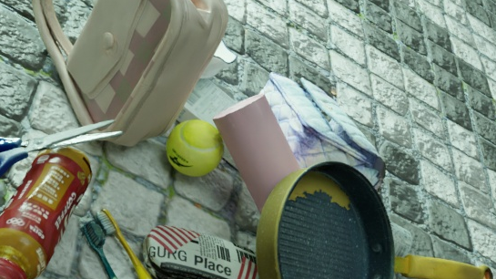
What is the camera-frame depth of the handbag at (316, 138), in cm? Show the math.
Edge pixels: (271, 73), (377, 189)
Physical span across the line of sight ≈ 20.2 cm
Span in pixels = sqrt((377 - 271)^2 + (189 - 73)^2) = 157 px
Focal length ≈ 840 px
Distance = focal length * physical span / span in pixels = 840 * 20.2 / 157 = 108.1 cm
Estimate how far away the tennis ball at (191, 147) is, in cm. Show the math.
Edge pixels: (195, 118), (194, 177)
Physical span across the line of sight ≈ 6.7 cm
Span in pixels = sqrt((195 - 194)^2 + (177 - 118)^2) = 59 px
Distance = focal length * physical span / span in pixels = 840 * 6.7 / 59 = 95.4 cm
